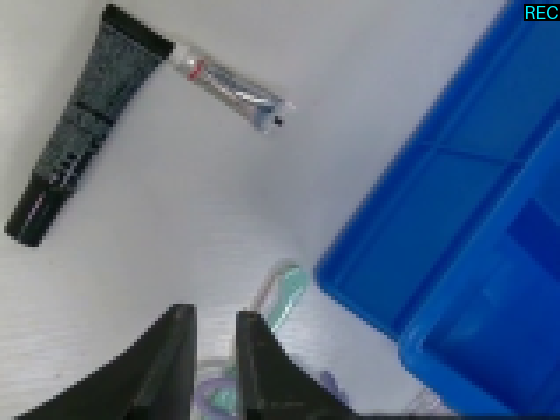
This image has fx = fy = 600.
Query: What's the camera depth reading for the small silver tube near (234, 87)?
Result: Approximately 260 millimeters.
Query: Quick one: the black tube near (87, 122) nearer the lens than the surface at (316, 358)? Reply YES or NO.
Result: YES.
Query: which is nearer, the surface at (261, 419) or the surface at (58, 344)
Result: The surface at (261, 419).
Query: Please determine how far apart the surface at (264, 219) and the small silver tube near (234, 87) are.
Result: Approximately 62 millimeters.
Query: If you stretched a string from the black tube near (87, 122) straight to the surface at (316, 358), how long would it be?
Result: Approximately 167 millimeters.
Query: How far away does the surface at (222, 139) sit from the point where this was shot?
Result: Approximately 265 millimeters.
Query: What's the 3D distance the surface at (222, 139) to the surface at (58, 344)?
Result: Approximately 116 millimeters.
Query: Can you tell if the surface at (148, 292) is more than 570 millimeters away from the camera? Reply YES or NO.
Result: NO.
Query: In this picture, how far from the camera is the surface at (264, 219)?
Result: Approximately 282 millimeters.
